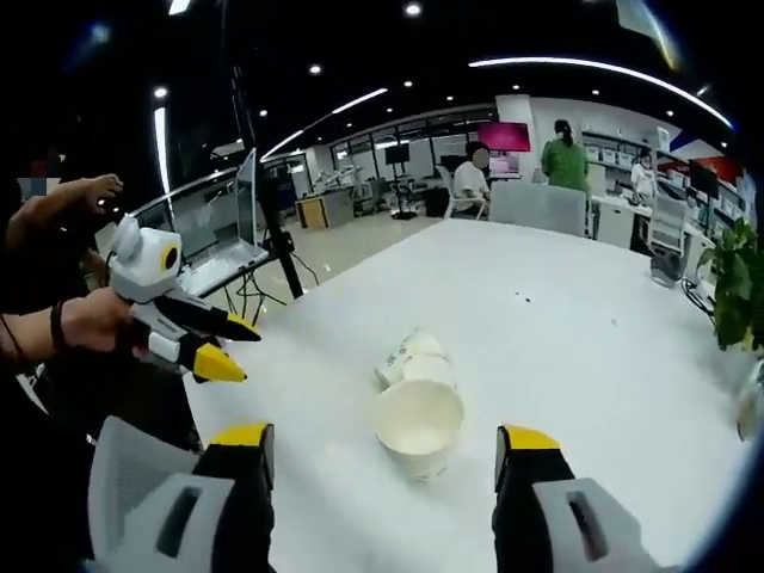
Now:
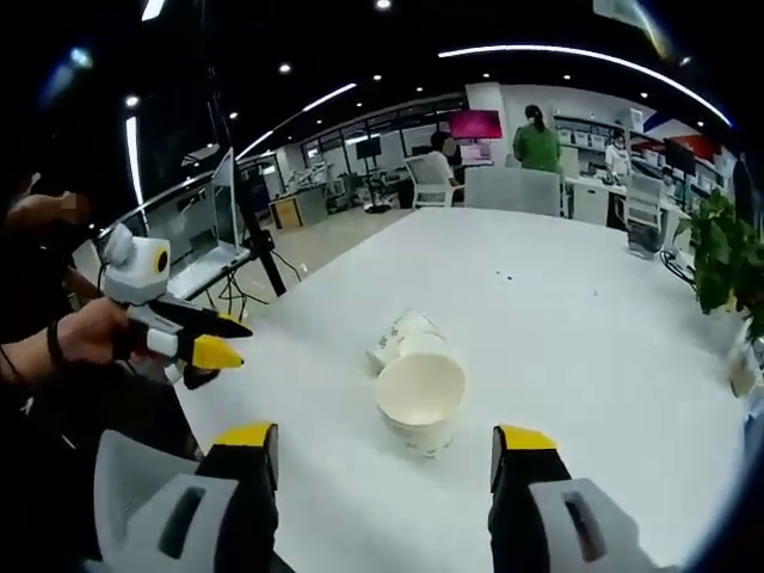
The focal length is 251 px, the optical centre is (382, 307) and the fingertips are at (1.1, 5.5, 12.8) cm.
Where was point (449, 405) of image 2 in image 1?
[446, 435]
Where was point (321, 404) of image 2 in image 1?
[325, 415]
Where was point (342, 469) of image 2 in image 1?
[339, 483]
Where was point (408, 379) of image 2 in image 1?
[408, 405]
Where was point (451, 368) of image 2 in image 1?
[451, 397]
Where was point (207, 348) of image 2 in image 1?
[208, 359]
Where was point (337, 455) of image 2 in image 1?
[335, 468]
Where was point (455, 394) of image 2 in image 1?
[453, 423]
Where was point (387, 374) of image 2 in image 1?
[388, 397]
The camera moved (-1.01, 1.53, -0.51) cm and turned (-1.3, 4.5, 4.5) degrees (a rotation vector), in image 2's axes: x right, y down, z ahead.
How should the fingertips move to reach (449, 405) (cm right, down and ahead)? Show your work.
Match in image 1: (446, 435)
Lens distortion: too large to triangulate
Depth ~ 17.6 cm
Right of the camera ~ 5.1 cm
Down from the camera ~ 7.5 cm
Offset = (right, down, depth) - fingertips = (5.1, 7.5, 17.6) - (1.1, 5.5, 12.8) = (4.0, 2.0, 4.8) cm
Would closing now pinch that exact spot? no
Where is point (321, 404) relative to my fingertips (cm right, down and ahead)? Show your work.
Match in image 1: (325, 415)
Lens distortion: too large to triangulate
Depth ~ 32.3 cm
Right of the camera ~ -8.5 cm
Down from the camera ~ 13.4 cm
Offset = (right, down, depth) - fingertips = (-8.5, 13.4, 32.3) - (1.1, 5.5, 12.8) = (-9.6, 7.9, 19.5) cm
Would closing now pinch that exact spot? no
